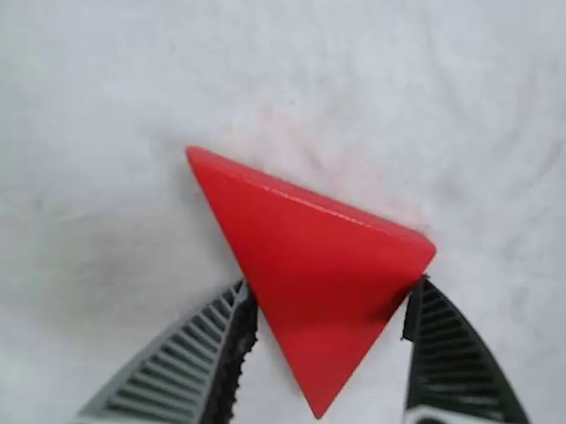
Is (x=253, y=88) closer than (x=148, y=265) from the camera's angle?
Yes

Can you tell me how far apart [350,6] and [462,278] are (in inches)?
3.02

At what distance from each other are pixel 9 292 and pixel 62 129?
53 millimetres

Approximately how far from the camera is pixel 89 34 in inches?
3.53

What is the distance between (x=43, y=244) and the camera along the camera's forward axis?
11.2 cm

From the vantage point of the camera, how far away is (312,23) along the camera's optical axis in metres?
0.088

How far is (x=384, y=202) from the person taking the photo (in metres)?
0.106

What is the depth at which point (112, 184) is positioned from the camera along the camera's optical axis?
0.104m

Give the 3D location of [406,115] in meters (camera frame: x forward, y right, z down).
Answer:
(0.097, 0.028, -0.022)

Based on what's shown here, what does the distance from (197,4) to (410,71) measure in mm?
47

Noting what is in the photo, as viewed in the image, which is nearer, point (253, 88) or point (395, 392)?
point (253, 88)

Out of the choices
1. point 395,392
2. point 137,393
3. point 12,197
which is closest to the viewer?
point 137,393

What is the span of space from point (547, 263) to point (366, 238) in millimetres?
54

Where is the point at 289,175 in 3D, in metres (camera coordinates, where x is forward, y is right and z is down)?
(0.103, 0.001, -0.009)

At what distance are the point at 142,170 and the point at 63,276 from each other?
4.1 cm

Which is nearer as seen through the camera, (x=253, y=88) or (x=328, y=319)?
(x=253, y=88)

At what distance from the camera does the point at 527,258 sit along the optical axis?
0.116 m

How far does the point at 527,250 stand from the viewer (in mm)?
114

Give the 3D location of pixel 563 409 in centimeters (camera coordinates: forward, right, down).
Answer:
(14.6, 9.7, 6.8)

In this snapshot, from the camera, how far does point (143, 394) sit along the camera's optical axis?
0.083m

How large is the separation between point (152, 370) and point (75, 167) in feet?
0.167

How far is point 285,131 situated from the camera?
0.322 feet

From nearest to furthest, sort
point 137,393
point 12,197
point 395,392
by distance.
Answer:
point 137,393 → point 12,197 → point 395,392
